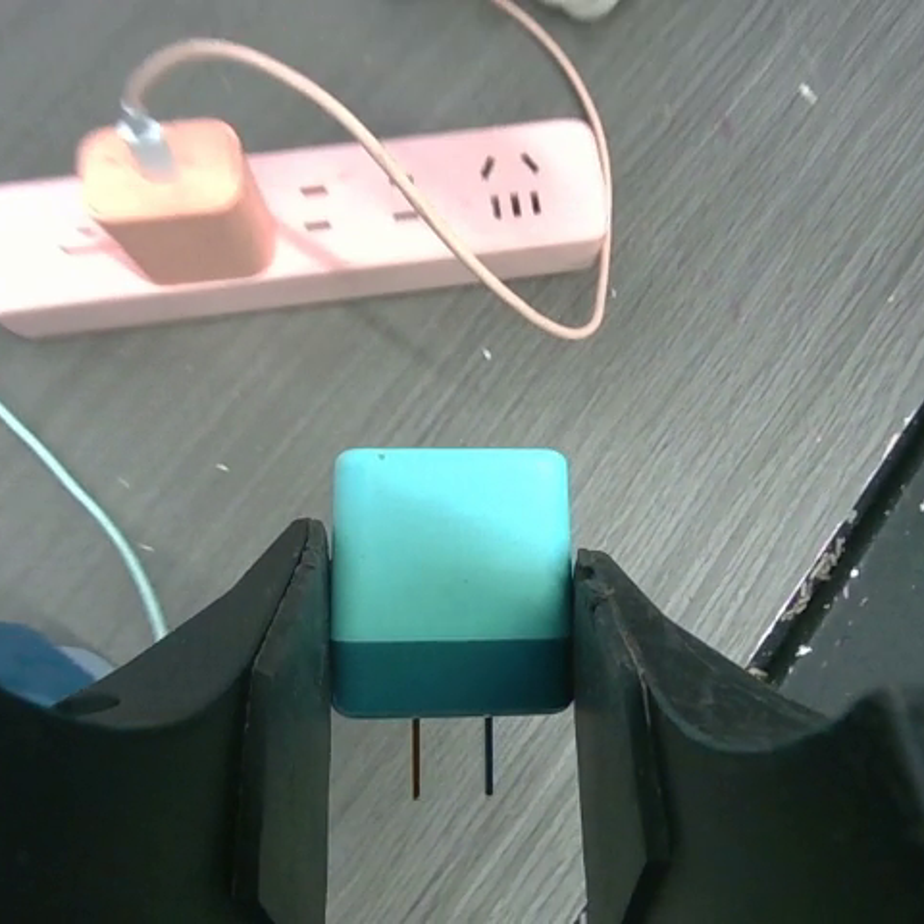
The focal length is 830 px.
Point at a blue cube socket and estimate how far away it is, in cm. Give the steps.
Position in the image: (451, 563)
Opposite edges: (452, 449), (452, 717)
Span in pixels = 717 - 449 = 268 px
Actual span: about 4.4 cm
Distance = focal length * actual span / span in pixels = 830 * 4.4 / 268 = 13.6 cm
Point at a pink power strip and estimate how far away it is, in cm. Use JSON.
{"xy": [509, 178], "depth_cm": 26.8}
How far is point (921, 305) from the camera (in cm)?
29.2
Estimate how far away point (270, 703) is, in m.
0.09
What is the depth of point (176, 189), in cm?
21.7
